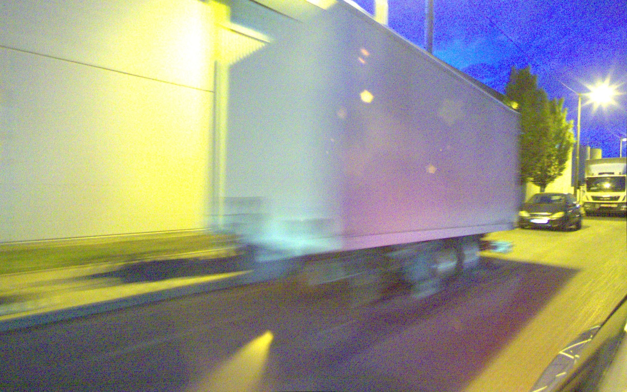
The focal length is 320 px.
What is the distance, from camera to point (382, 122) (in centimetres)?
385

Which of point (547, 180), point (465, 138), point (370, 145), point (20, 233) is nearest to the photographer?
point (370, 145)

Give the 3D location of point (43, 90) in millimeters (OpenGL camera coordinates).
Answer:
(-5618, 2070, -6845)

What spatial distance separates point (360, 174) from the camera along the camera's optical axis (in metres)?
3.54

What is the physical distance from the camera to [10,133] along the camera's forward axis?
650 centimetres

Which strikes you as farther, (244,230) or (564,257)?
(564,257)

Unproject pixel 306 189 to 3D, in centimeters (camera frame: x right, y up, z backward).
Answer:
(-2, 3, -336)

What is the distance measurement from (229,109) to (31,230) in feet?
17.8

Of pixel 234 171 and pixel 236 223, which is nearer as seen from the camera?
pixel 236 223

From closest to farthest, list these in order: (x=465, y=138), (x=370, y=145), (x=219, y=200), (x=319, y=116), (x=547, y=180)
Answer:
(x=319, y=116) < (x=370, y=145) < (x=219, y=200) < (x=465, y=138) < (x=547, y=180)

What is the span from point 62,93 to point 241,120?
5.29m

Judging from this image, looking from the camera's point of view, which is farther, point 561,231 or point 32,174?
point 561,231

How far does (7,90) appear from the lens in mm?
6479

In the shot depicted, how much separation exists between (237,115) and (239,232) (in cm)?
159

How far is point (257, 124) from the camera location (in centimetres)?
408

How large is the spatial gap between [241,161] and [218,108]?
3.51 feet

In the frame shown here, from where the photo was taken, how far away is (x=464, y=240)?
5546 mm

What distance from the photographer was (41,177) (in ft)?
22.5

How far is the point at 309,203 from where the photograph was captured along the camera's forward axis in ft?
10.9

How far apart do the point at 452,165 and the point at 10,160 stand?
8.35 meters

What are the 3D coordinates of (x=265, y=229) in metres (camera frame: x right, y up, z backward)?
(-0.53, -0.43, -3.89)

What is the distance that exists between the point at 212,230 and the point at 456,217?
3.78m

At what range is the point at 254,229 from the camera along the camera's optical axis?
157 inches
